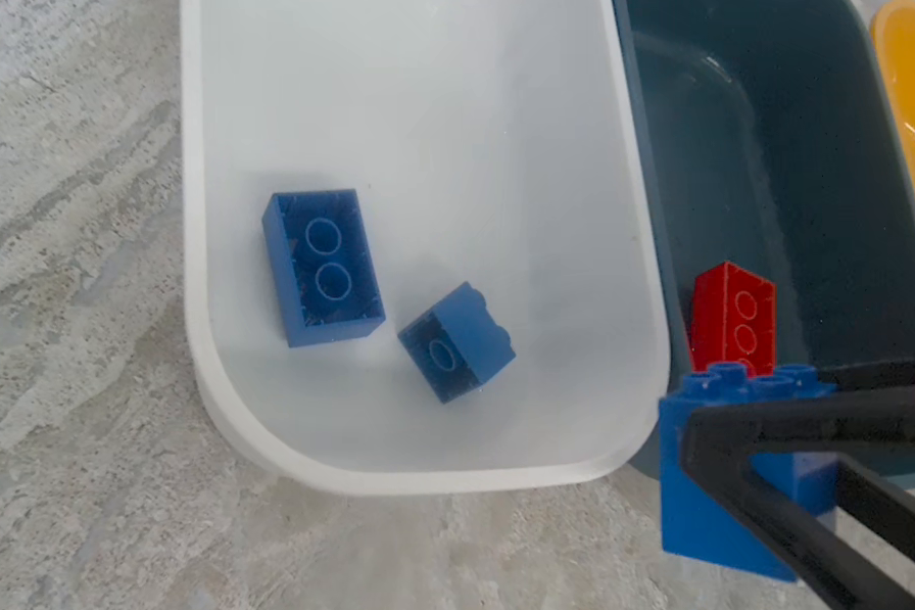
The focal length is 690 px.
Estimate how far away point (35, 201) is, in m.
0.233
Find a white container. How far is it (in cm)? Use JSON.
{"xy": [400, 46], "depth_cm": 30.3}
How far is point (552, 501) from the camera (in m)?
0.285
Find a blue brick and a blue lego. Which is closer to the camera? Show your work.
Blue brick: pixel (700, 531), depth ≈ 17.7 cm
Blue lego: pixel (311, 225), depth ≈ 24.3 cm
Depths: 17.7 < 24.3
Closer: blue brick
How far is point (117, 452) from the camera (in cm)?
22.5
